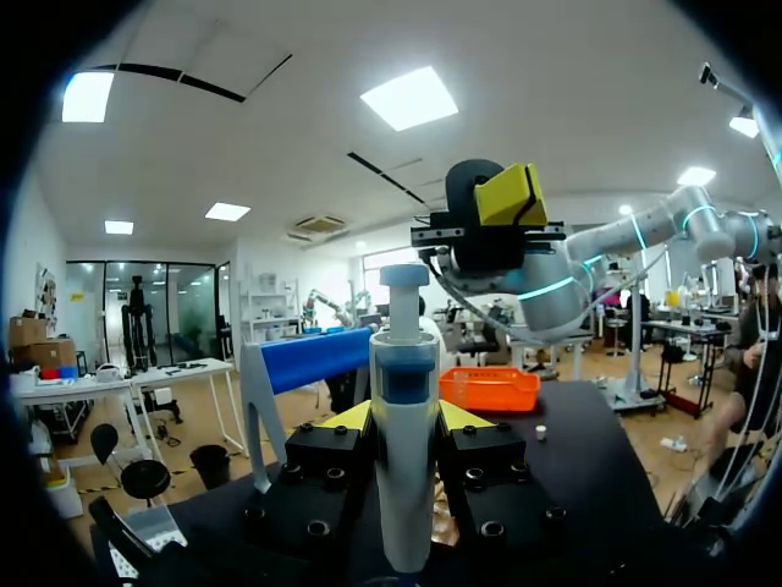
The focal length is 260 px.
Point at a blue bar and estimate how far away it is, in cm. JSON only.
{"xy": [299, 361], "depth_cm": 34.5}
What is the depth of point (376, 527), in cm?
26.5
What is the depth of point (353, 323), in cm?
319.4
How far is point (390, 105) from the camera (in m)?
1.566
